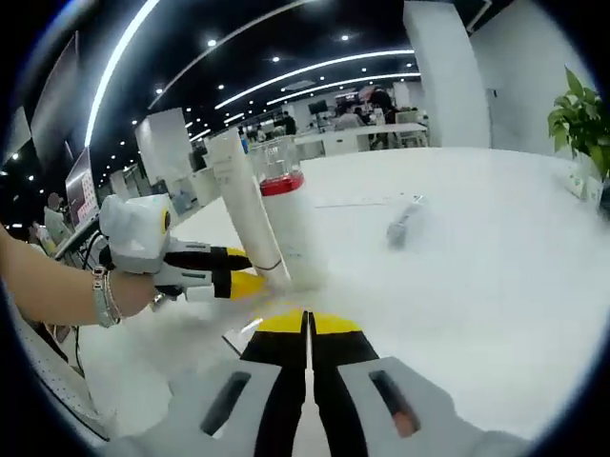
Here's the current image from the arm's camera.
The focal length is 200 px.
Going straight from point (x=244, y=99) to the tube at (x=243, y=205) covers 611.0 cm.
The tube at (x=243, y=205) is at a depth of 19.3 cm.
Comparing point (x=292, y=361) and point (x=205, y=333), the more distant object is point (x=205, y=333).
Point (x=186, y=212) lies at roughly 366.3 cm from the camera.
